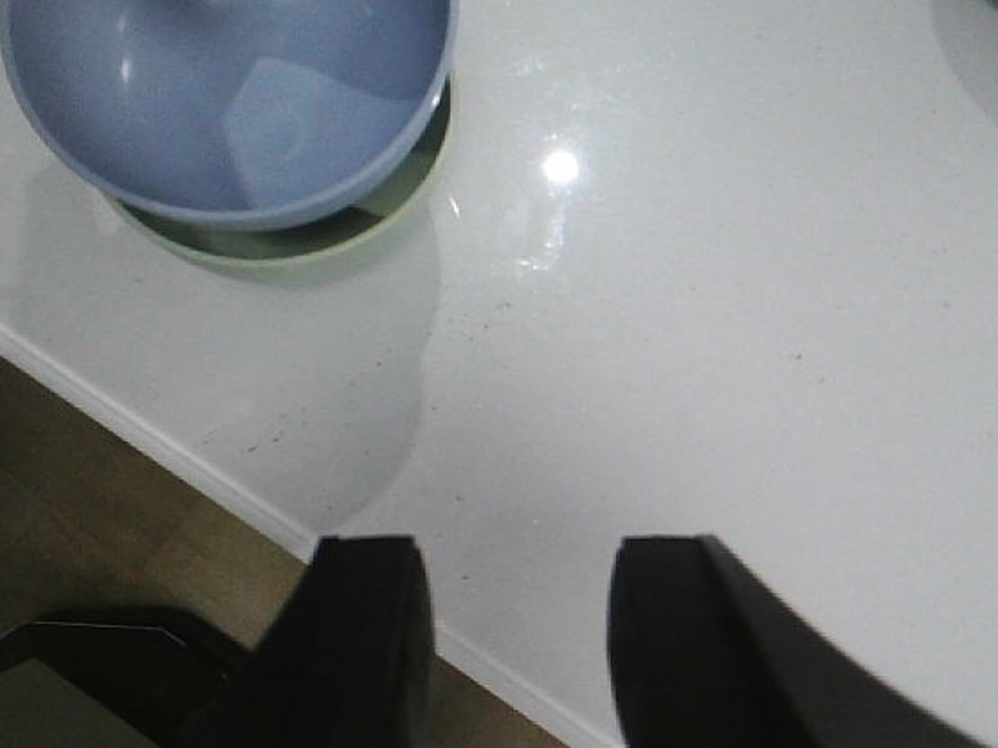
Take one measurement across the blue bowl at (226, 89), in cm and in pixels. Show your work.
True span ≈ 13.0 cm
Edge pixels: (15, 91), (440, 91)
Span in the image = 440 - 15 = 425 px
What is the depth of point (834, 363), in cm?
35.7
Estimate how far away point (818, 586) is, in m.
0.327
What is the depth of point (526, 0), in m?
0.416
